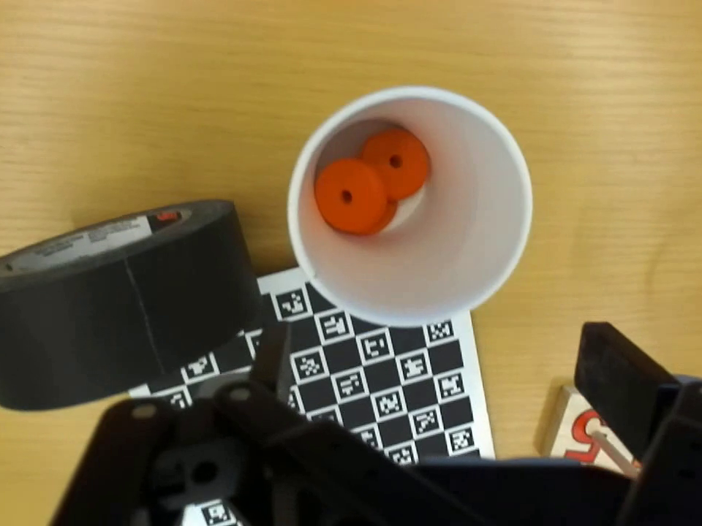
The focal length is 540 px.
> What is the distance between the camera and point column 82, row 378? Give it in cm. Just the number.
18.7
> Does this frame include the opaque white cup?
yes
